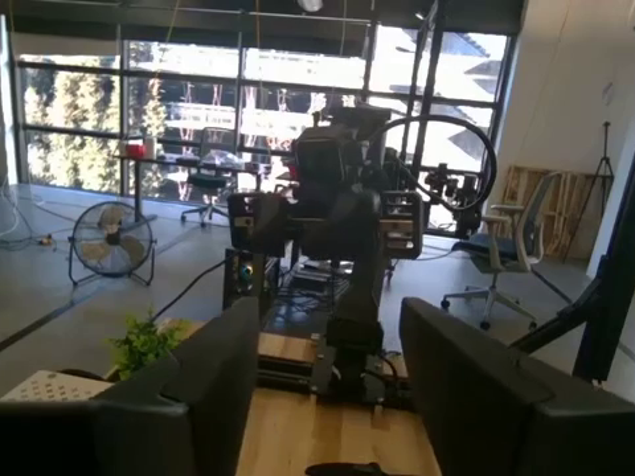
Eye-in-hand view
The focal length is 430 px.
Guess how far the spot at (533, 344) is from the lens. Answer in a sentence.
The scene depth at the spot at (533, 344) is 0.66 meters.
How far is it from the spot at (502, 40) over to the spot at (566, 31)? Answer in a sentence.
The estimated distance from the spot at (566, 31) to the spot at (502, 40) is 0.54 meters.
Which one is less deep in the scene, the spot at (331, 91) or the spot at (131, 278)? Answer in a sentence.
Of the spot at (331, 91) and the spot at (131, 278), nearest the camera position is the spot at (131, 278).
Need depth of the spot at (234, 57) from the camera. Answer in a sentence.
The spot at (234, 57) lies at roughly 4.37 meters from the camera.
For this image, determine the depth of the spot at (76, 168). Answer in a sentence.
The range from the camera to the spot at (76, 168) is 4.77 meters.
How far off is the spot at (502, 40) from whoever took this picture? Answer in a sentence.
The camera is separated from the spot at (502, 40) by 4.19 meters.
